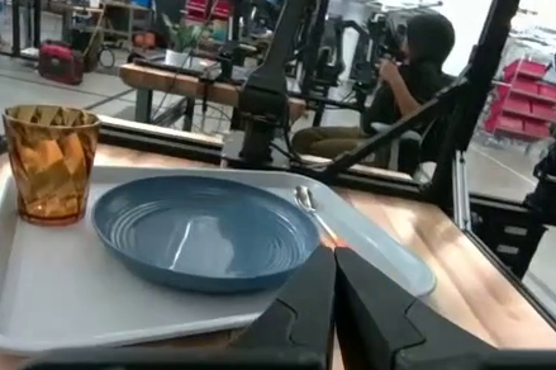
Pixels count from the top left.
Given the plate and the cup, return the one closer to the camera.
The cup
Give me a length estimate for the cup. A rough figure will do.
136 mm
